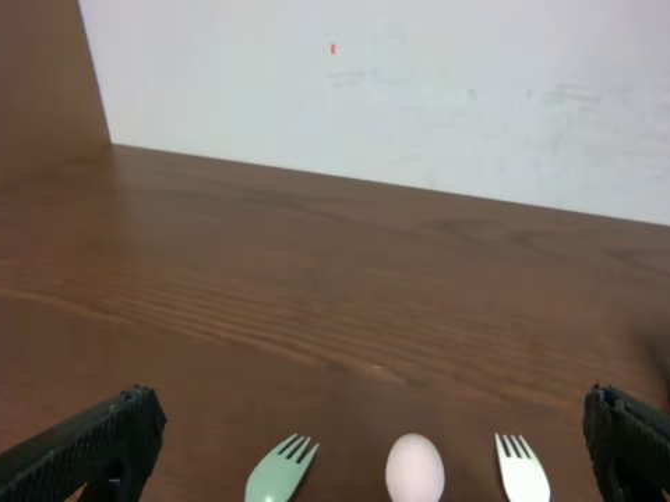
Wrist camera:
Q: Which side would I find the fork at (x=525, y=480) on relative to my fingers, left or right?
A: right
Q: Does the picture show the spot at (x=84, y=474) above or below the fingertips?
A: below
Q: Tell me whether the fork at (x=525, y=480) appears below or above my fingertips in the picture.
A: below
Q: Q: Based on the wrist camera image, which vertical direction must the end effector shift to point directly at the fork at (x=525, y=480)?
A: down
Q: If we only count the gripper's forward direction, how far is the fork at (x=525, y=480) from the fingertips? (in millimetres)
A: 102
